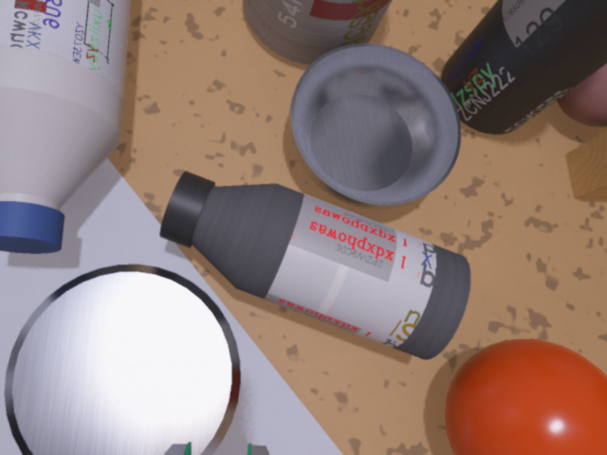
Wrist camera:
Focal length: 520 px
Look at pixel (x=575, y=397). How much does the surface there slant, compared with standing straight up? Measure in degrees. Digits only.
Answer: 67
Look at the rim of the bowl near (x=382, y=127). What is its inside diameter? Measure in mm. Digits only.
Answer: 78
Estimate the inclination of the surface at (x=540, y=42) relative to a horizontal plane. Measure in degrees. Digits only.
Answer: 90
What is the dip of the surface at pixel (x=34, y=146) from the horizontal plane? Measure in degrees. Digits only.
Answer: 39
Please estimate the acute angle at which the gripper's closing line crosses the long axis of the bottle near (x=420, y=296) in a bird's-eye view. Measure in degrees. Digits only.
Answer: 18
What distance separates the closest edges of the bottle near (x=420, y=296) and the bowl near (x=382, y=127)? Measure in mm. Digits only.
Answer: 7
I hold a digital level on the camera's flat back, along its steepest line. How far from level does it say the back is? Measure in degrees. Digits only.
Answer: 19
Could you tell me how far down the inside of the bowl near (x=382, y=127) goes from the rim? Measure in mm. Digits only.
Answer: 23
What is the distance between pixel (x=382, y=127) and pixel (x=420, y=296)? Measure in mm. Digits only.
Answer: 101
